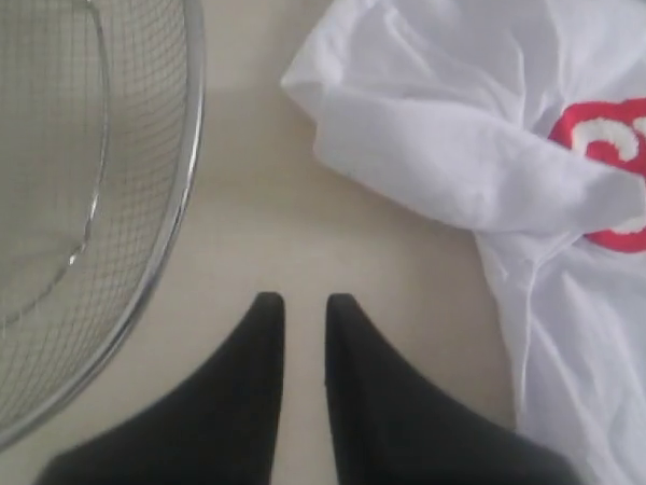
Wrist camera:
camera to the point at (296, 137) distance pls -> Approximately 266 millimetres
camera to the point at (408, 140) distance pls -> Approximately 236 millimetres
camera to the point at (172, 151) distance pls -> Approximately 252 millimetres
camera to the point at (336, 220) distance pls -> Approximately 259 millimetres
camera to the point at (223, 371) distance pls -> Approximately 89 millimetres
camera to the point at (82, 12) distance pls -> Approximately 263 millimetres
